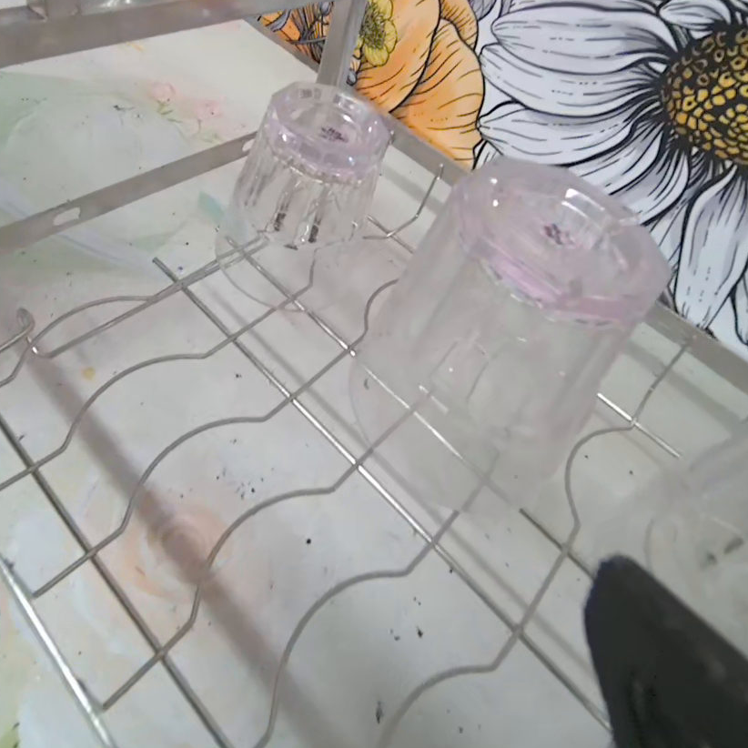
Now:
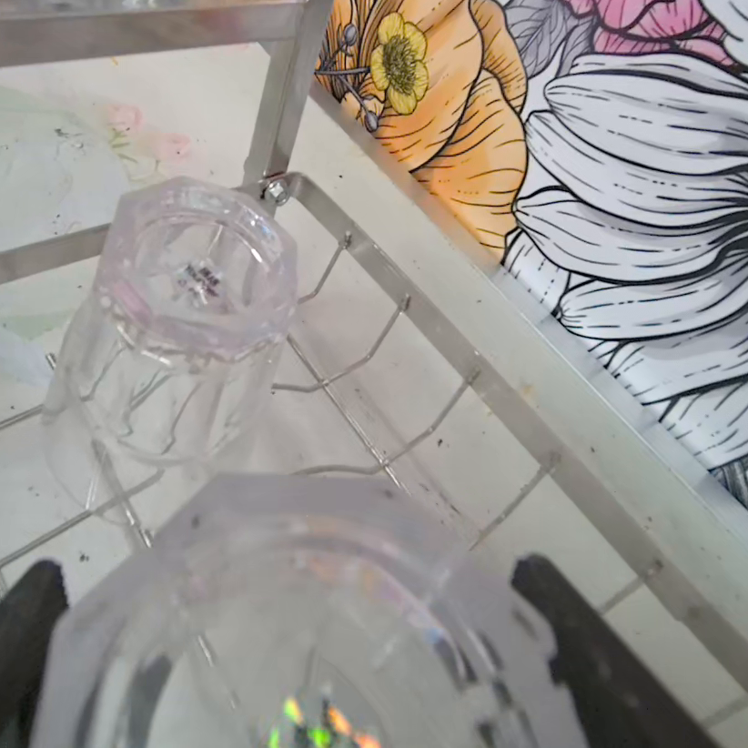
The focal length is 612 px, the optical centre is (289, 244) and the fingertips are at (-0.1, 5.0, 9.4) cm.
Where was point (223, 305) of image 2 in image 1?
[349, 146]
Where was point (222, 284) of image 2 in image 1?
[343, 135]
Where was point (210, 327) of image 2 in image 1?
[349, 155]
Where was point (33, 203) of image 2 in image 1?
[118, 159]
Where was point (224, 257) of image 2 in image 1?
[338, 122]
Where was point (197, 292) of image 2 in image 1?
[333, 140]
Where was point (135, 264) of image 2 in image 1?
[290, 129]
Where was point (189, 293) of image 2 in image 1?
[329, 140]
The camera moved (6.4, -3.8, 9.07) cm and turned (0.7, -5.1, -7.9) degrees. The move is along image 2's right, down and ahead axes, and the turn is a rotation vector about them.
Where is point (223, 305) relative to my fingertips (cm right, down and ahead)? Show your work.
Match in image 1: (349, 146)
Lens distortion: small
With the camera's turn undone = (349, 146) rotated by (-0.7, 5.1, 7.9) degrees = (417, 165)
Parallax in x = 417 − 223 = 194 px
Pixels from centre = 417 − 289 = 128 px
Depth = (focal length × move right − pixels from centre × move ahead) ÷ parallax = (612 × 6.4 − 128 × 9.07) ÷ 194 = (3916.8 − 1160.96) ÷ 194 = 2755.84 ÷ 194 = 14.2 cm
Right of the camera = (x − centre x) × depth ÷ focal length = (223 − 289) × 14.2 ÷ 612 = -1.5 cm
Down from the camera = (y − centre y) × depth ÷ focal length = (305 − 244) × 14.2 ÷ 612 = 1.4 cm
From the fingertips = (right, down, depth) − fingertips = (-1.5, 1.4, 14.2) − (-0.1, 5.0, 9.4) = (-1.4, -3.6, 4.8) cm
Between the fingers? no
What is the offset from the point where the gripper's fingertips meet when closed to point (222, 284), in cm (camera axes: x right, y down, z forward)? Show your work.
Match in image 1: (343, 135)
Lens distortion: small
With the camera's turn undone = (343, 135) rotated by (-0.7, 5.1, 7.9) degrees = (412, 154)
Parallax in x = 412 − 222 = 190 px
Pixels from centre = 412 − 289 = 123 px
Depth = (focal length × move right − pixels from centre × move ahead) ÷ parallax = (612 × 6.4 − 123 × 9.07) ÷ 190 = (3916.8 − 1115.61) ÷ 190 = 2801.19 ÷ 190 = 14.7 cm
Right of the camera = (x − centre x) × depth ÷ focal length = (222 − 289) × 14.7 ÷ 612 = -1.6 cm
Down from the camera = (y − centre y) × depth ÷ focal length = (284 − 244) × 14.7 ÷ 612 = 1.0 cm
From the fingertips = (right, down, depth) − fingertips = (-1.6, 1.0, 14.7) − (-0.1, 5.0, 9.4) = (-1.5, -4.0, 5.3) cm
Between the fingers? no
